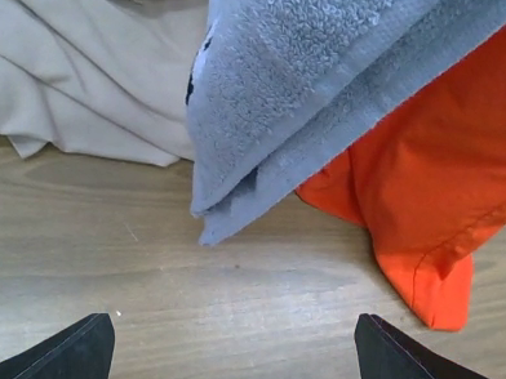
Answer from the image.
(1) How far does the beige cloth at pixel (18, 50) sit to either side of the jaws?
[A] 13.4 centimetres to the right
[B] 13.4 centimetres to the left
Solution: [B] 13.4 centimetres to the left
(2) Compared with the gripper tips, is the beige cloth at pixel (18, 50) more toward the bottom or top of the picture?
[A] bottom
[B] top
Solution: [B] top
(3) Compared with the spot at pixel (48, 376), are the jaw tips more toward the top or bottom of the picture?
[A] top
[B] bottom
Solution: [A] top
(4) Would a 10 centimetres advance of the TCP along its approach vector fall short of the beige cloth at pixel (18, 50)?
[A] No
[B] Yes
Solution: [B] Yes
